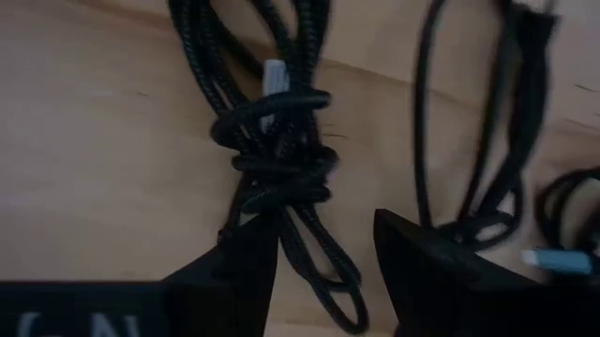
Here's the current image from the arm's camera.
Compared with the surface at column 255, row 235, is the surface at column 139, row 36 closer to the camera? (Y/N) N
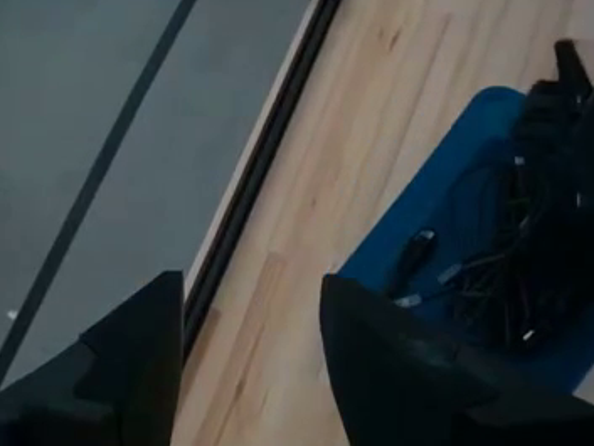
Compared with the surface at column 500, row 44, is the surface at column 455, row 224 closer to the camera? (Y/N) Y
